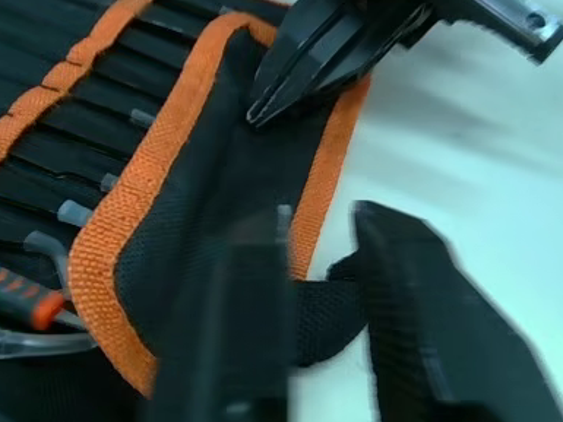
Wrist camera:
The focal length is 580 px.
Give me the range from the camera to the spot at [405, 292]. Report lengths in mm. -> 72
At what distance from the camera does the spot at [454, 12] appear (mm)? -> 195
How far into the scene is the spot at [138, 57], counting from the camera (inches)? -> 8
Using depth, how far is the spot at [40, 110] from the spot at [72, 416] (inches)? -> 4
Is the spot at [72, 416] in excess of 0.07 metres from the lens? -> Yes
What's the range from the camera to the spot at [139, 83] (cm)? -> 20
